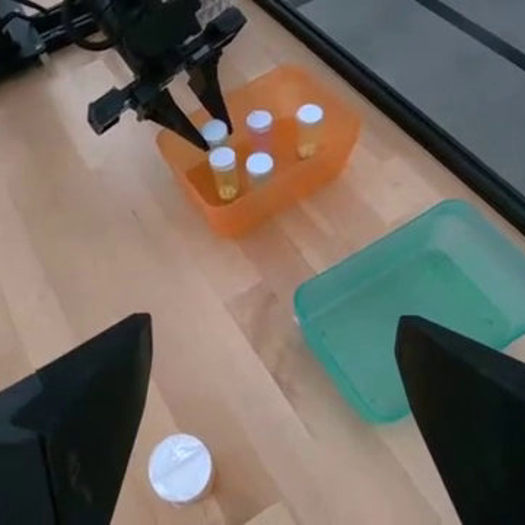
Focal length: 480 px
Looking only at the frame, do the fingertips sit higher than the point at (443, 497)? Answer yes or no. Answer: Yes
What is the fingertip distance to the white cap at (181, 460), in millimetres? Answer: ~264 mm
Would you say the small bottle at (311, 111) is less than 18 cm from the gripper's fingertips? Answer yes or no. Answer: No
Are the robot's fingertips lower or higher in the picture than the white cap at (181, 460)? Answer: Higher
